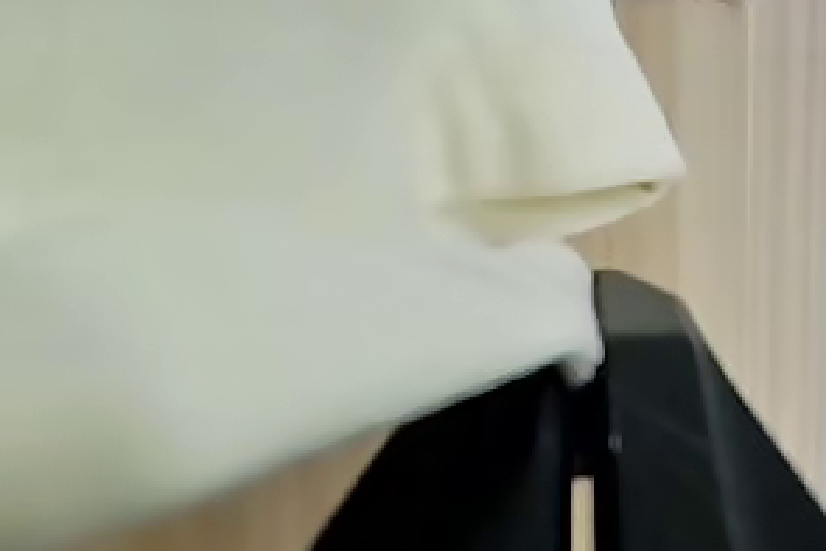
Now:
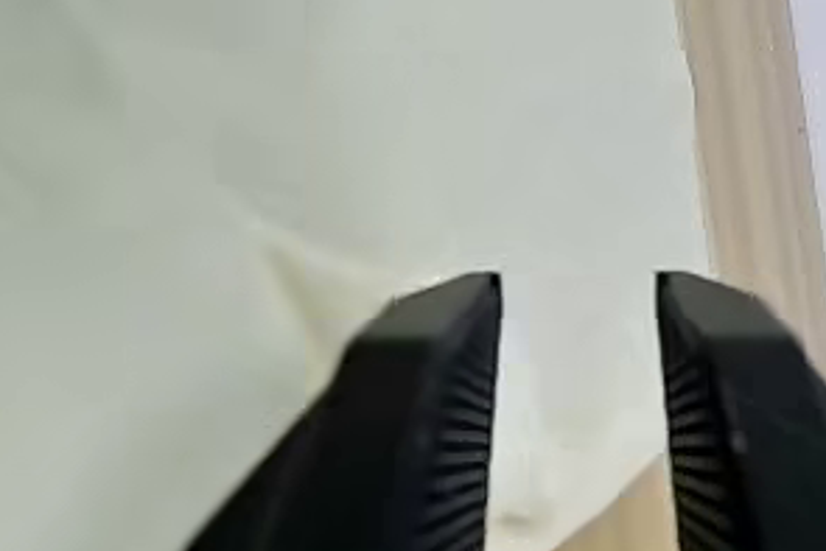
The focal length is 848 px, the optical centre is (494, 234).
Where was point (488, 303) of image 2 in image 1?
on the gripper
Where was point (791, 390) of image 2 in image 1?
on the gripper
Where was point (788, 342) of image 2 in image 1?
on the gripper
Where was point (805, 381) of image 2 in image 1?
on the gripper
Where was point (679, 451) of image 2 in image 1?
on the gripper
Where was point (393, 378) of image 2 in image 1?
on the gripper
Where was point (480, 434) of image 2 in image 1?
on the gripper
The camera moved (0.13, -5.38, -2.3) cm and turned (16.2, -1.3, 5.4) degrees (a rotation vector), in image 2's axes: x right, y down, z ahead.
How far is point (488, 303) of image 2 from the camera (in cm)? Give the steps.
Same point in image 1: it moves with the camera, so can't triangulate
Depth by eye ≈ 8.5 cm
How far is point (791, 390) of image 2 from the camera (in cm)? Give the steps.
Same point in image 1: it moves with the camera, so can't triangulate
Depth by eye ≈ 6.9 cm
